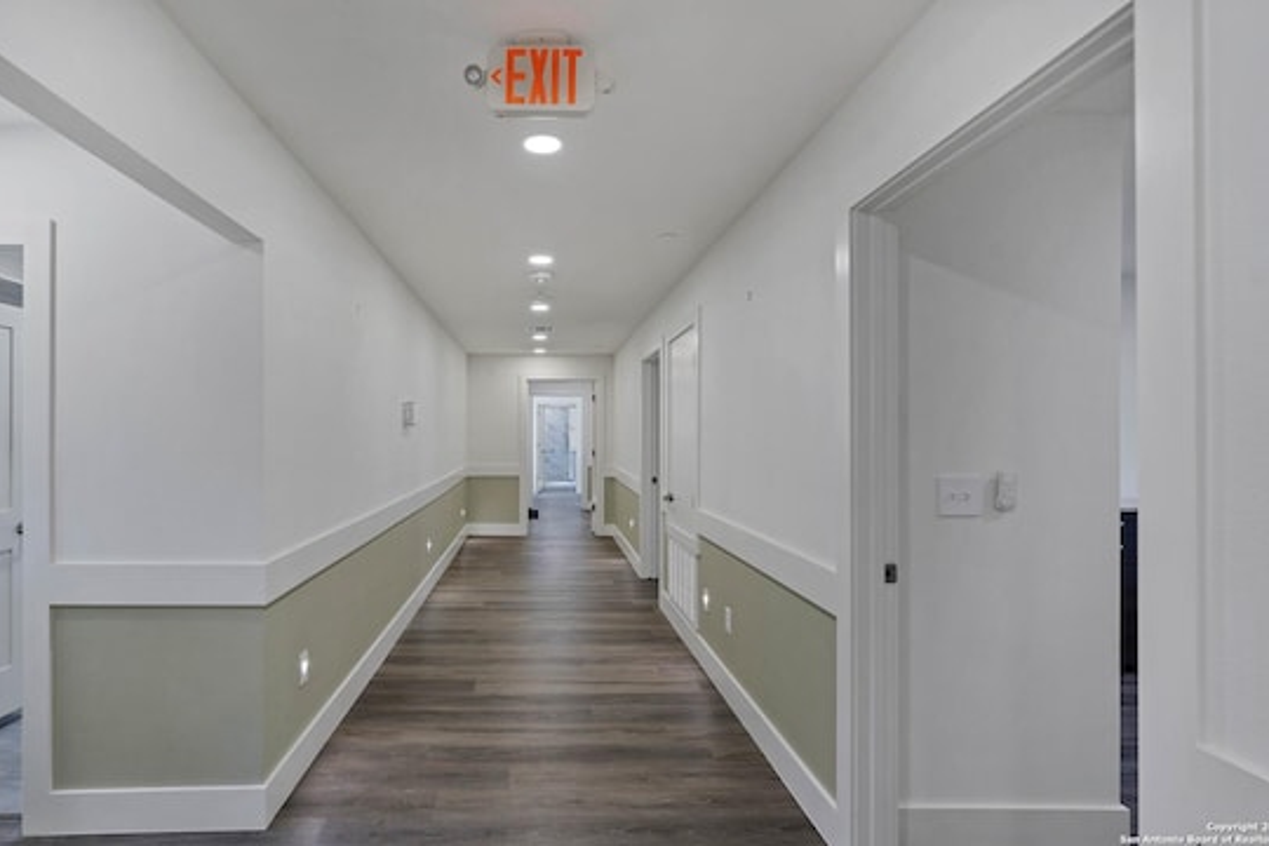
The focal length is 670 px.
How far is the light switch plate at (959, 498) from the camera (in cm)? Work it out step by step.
Edges: (936, 494), (987, 494)
Actual size ~ 16.6 cm
Apparent size = 987 - 936 = 51 px
Distance from the camera = focal length * actual size / apparent size = 670 * 16.6 / 51 = 218.1 cm
